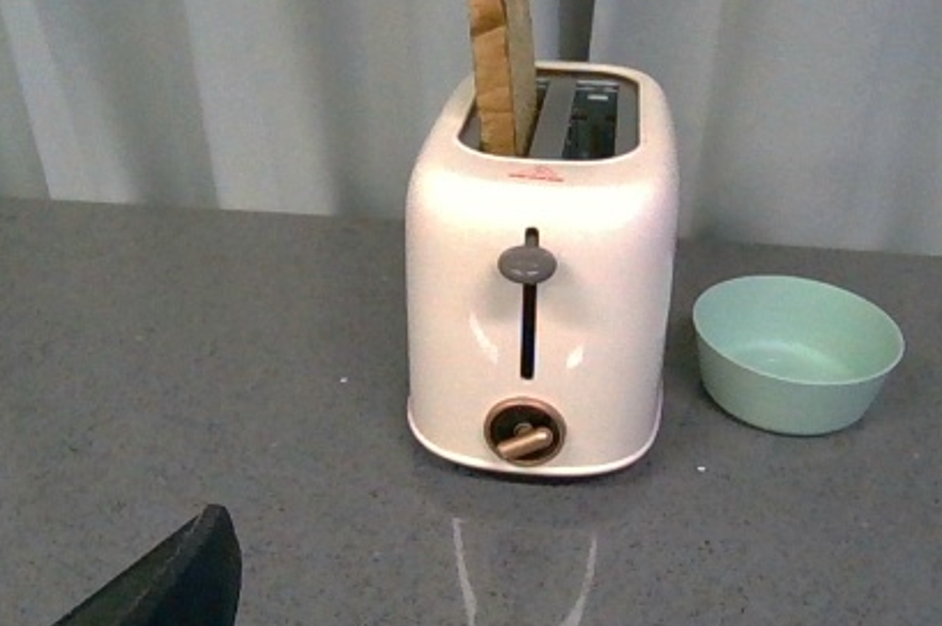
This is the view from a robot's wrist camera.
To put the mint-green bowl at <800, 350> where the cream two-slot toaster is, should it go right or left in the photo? Left
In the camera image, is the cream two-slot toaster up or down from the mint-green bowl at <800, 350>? Up
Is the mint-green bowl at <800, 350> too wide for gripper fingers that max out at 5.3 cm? Yes
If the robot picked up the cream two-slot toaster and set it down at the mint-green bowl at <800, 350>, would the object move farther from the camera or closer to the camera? Farther
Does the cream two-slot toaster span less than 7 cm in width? No
